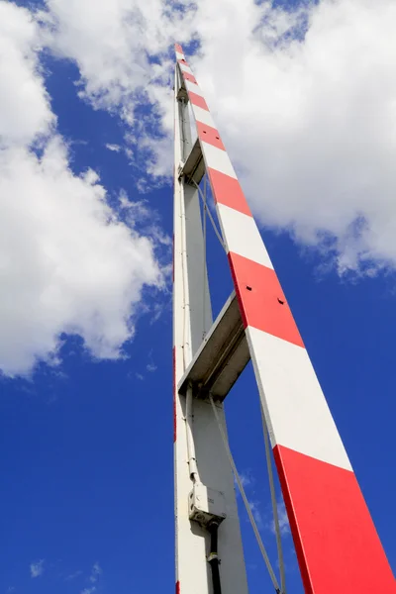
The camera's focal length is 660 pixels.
Operator: I need the width of the metal bracket at (219,355). [feet] Use a full sentence.
Robot: The metal bracket at (219,355) has a width of 0.4 ft.
Operator: What's the depth to the metal bracket at (219,355), in feet? Use a full sentence.
Robot: Relative to the camera, the metal bracket at (219,355) sits at a depth of 5.4 ft.
